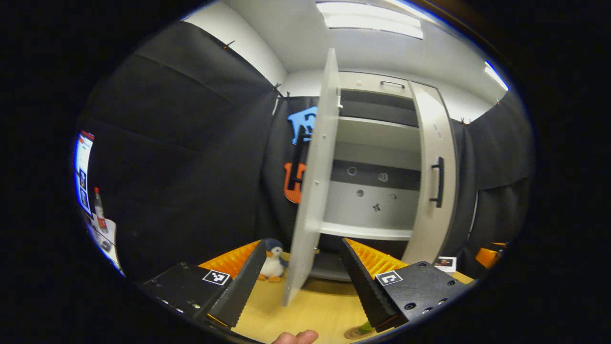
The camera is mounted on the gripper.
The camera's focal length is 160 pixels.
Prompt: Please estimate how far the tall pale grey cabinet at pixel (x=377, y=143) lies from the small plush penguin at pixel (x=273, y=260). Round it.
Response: 74 cm.

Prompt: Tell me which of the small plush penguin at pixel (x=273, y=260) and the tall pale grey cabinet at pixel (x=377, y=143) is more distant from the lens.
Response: The tall pale grey cabinet.

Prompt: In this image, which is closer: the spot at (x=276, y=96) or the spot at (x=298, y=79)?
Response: The spot at (x=276, y=96).

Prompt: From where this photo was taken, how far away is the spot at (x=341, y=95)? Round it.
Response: 56 cm.

